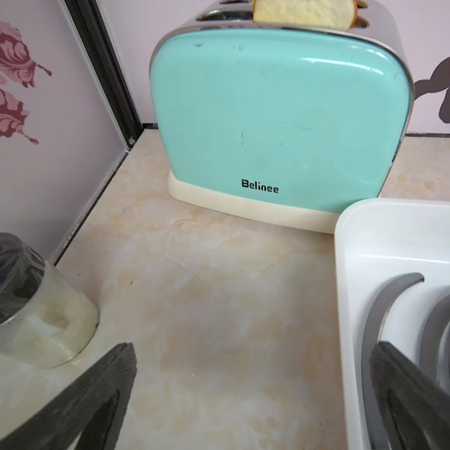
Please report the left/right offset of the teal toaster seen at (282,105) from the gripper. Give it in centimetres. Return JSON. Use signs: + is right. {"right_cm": 2.8}
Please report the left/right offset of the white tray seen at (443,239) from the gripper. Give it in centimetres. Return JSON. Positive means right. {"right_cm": 19.7}
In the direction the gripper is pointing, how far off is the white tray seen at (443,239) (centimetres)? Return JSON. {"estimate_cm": 15.5}
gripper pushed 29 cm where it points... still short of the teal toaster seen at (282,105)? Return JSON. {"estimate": false}
